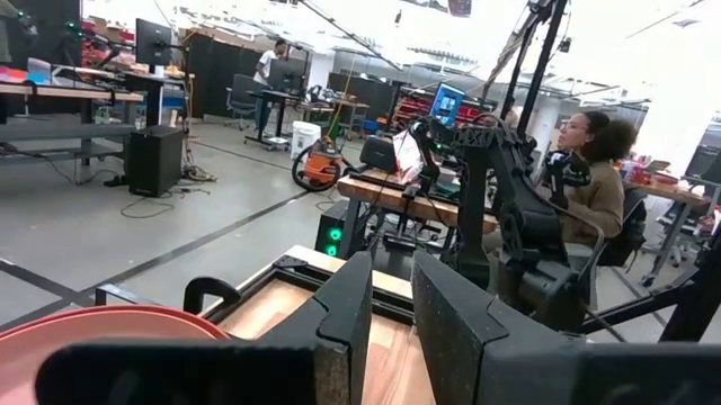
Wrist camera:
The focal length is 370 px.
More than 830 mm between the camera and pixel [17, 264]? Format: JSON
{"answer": true}

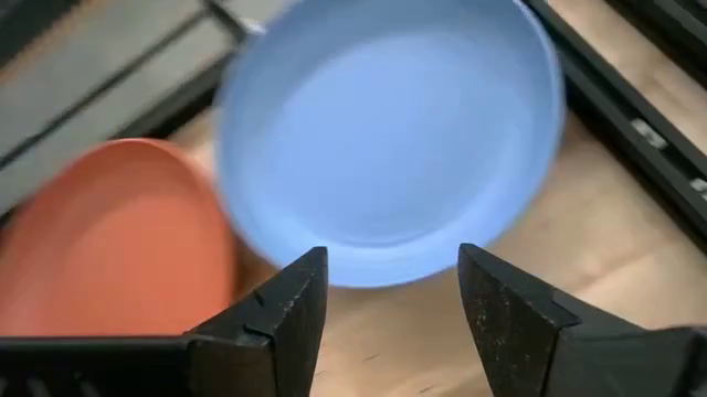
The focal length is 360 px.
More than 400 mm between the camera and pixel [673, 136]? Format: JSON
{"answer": false}

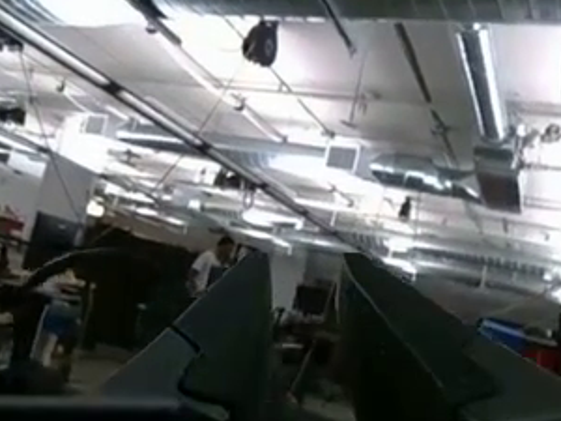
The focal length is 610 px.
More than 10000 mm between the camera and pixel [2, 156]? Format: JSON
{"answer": false}

